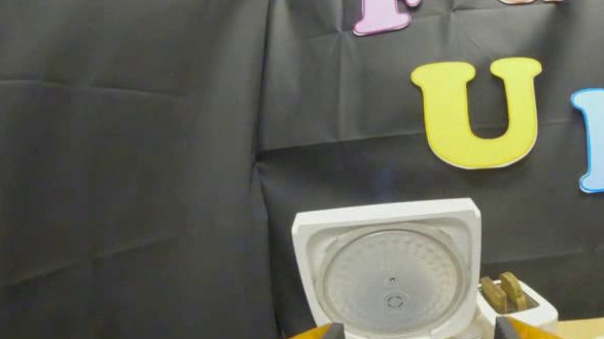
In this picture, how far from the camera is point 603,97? Around 573mm.
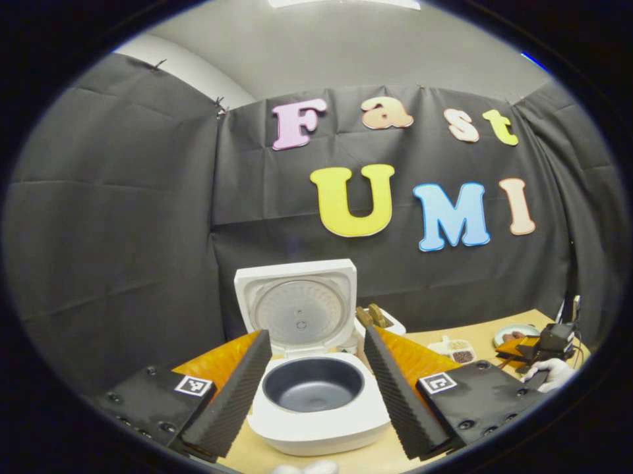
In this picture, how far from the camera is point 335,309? Around 460mm.
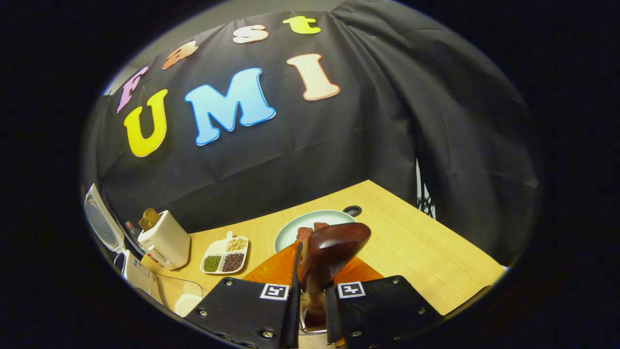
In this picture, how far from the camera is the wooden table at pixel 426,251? Around 204mm.
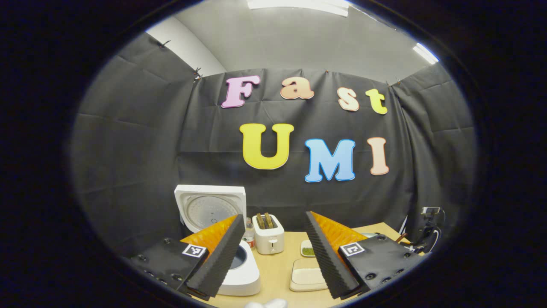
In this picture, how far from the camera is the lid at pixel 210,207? Around 426mm.
